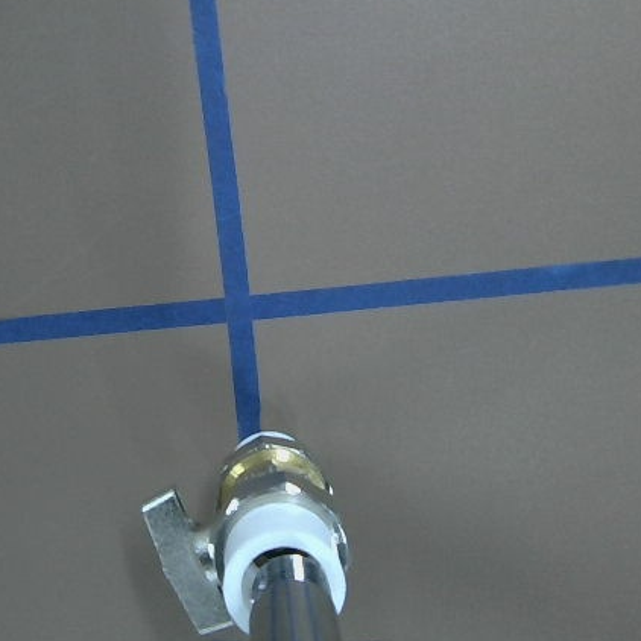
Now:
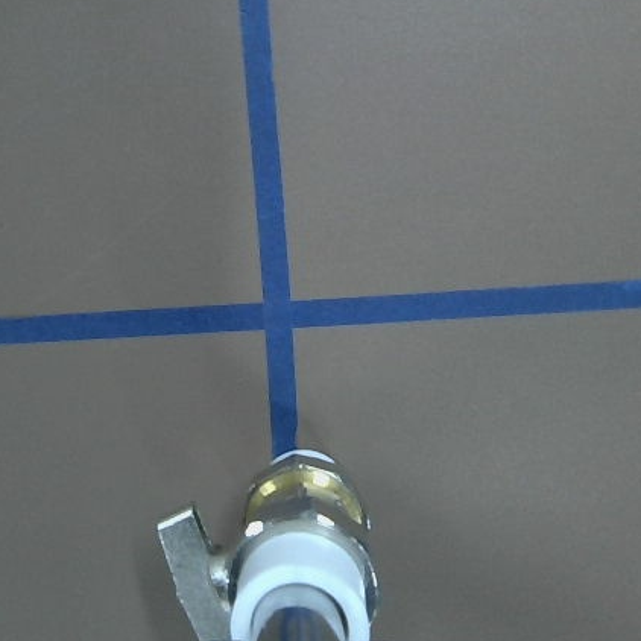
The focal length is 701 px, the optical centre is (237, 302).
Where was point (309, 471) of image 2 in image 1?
[275, 450]
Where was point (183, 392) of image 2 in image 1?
[153, 384]
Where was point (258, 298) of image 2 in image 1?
[220, 294]
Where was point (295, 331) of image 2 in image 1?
[255, 323]
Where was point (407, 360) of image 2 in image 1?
[359, 346]
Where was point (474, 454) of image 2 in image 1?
[423, 430]
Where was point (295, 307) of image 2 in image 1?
[254, 301]
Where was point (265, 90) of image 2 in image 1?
[218, 102]
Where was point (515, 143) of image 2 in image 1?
[449, 144]
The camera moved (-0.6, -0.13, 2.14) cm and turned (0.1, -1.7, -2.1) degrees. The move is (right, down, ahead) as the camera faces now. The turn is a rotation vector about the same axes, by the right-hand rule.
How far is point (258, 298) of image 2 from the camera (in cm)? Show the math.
In image 1: (220, 294)
Lens distortion: small
Corrected for the turn = (220, 294) rotated by (-0.1, 1.7, 2.1) degrees = (241, 295)
Parallax in x = 241 − 258 = -17 px
Pixels from centre = 241 − 237 = 4 px
Depth = (focal length × move right − pixels from centre × move ahead) ÷ parallax = (701 × (-0.6) − 4 × 2.14) ÷ (-17) = (-420.6 − 8.56) ÷ (-17) = -429.16 ÷ (-17) = 25.2 cm
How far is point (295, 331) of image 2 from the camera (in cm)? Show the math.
In image 1: (255, 323)
Lens distortion: small
Corrected for the turn = (255, 323) rotated by (-0.1, 1.7, 2.1) degrees = (275, 325)
Parallax in x = 275 − 295 = -20 px
Pixels from centre = 275 − 237 = 38 px
Depth = (focal length × move right − pixels from centre × move ahead) ÷ parallax = (701 × (-0.6) − 38 × 2.14) ÷ (-20) = (-420.6 − 81.32) ÷ (-20) = -501.92 ÷ (-20) = 25.1 cm
